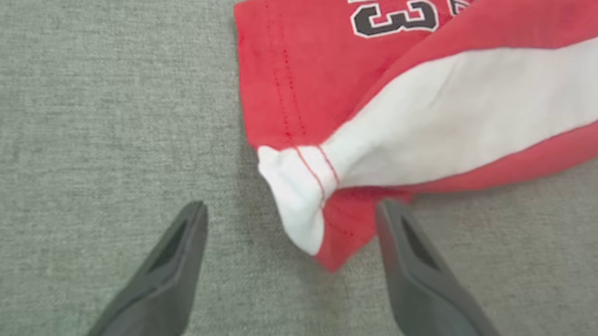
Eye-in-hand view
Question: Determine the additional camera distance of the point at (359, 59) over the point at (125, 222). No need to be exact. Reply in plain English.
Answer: Looks like 0.04 m.

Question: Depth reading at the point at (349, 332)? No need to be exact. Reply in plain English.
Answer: 0.11 m from the camera.

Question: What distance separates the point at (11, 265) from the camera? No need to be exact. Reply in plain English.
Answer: Maybe 0.10 m.

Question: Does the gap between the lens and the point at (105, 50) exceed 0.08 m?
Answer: Yes

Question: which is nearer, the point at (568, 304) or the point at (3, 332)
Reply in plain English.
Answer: The point at (3, 332), it seems.

